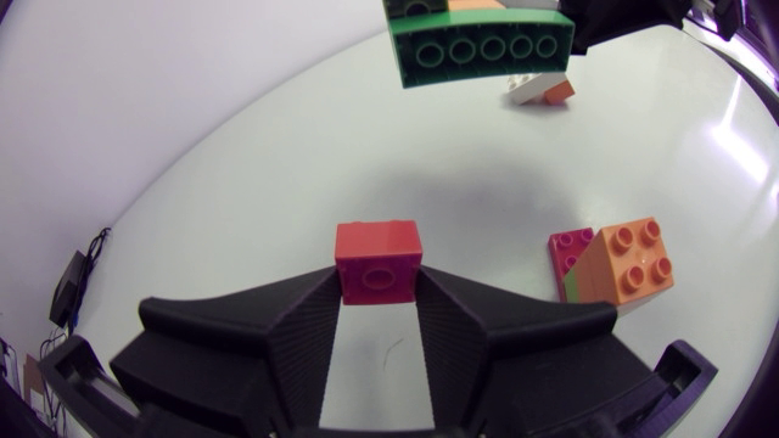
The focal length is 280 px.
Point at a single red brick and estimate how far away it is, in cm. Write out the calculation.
Pixel: (377, 259)
Edges: (336, 262), (420, 262)
Span in the image = 420 - 336 = 84 px
Physical span ~ 3.2 cm
Distance = focal length * physical span / span in the image = 280 * 3.2 / 84 = 10.7 cm
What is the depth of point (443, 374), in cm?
6.2
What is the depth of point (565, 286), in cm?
11.8
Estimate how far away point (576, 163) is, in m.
0.181
